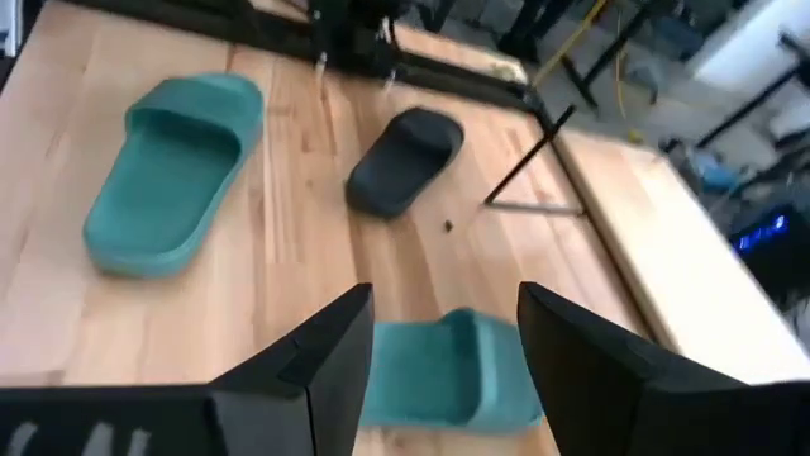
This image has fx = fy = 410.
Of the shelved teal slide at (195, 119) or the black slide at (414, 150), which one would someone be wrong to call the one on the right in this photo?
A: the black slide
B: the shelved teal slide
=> B
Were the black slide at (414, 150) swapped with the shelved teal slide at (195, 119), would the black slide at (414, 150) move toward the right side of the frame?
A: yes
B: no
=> B
